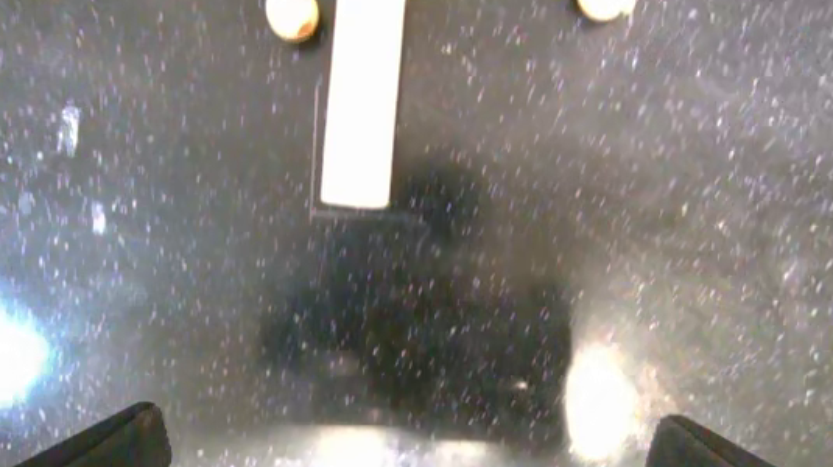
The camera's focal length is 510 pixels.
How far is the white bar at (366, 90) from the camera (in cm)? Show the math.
Actual size ≈ 1.4 cm
Edge pixels: (328, 88), (398, 93)
Size in pixels = √((398 − 328)² + (93 − 88)²) = 70 px
Distance from the camera = focal length × actual size / size in pixels = 510 × 1.4 / 70 = 10.2 cm
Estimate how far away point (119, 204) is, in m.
0.13
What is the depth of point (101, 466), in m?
0.07
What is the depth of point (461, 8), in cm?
12.1
